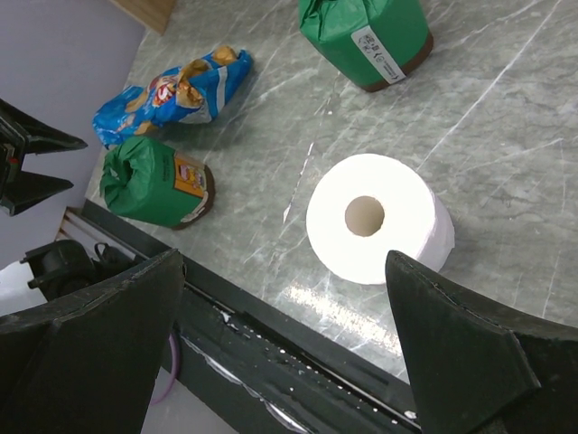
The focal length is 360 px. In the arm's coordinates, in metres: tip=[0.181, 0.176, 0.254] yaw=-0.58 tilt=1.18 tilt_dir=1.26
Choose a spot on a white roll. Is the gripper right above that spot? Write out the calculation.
White roll: at (406, 231)
Spot straight below the gripper: (426, 281)
Error right in the image ~ 0.011 m (measured in the arm's xy plane; from this camera angle, the point appears left of the landing spot)
Error up in the image ~ 0.035 m
Image right, in the arm's axes = (cos(yaw), sin(yaw)) = (cos(-0.58), sin(-0.58)) = (0.836, -0.548)
Image up, in the arm's axes = (-sin(yaw), cos(yaw)) = (0.548, 0.836)
Move = error right * image right + error up * image up = 0.011 * (0.836, -0.548) + 0.035 * (0.548, 0.836) = (0.028, 0.023) m
New position = tip + move = (0.181, 0.176) + (0.028, 0.023) = (0.209, 0.199) m
Distance to move = sqrt(0.028**2 + 0.023**2) = 0.036 m
Lined up (within 0.02 m)? 0.036 >= 0.02, so no
